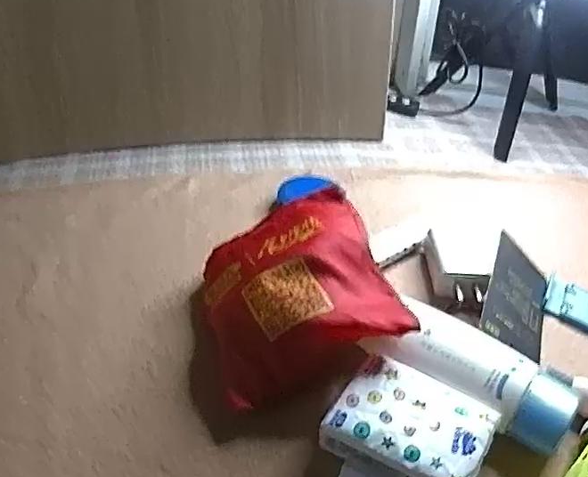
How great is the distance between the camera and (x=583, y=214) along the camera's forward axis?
16.92 inches

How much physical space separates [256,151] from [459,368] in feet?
0.900

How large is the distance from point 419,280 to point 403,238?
0.108 ft

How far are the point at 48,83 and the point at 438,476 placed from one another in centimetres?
42.4

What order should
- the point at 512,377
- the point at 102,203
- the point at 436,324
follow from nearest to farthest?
the point at 512,377
the point at 436,324
the point at 102,203

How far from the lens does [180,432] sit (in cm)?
25.7

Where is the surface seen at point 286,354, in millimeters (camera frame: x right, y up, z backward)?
(-4, -55, -255)

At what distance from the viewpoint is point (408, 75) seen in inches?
22.20

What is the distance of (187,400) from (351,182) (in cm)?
22.9

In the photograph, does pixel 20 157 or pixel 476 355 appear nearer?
pixel 476 355

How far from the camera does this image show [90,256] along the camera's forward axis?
356mm

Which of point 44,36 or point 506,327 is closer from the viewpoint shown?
point 506,327

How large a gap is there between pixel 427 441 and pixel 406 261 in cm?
15.6

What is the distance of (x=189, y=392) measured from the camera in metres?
0.275

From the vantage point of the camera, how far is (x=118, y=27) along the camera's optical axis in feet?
1.370

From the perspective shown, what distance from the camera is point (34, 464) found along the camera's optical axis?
0.237 m

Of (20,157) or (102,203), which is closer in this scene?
(102,203)

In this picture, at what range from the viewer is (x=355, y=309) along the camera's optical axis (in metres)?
0.260

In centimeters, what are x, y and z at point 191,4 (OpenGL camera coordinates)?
(-8.0, 19.6, -41.8)

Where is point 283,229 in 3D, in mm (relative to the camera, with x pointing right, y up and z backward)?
(-6, 5, -305)

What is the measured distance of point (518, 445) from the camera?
0.257 metres

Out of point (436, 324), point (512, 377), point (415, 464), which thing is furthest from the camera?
point (436, 324)

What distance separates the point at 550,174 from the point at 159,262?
1.174 ft
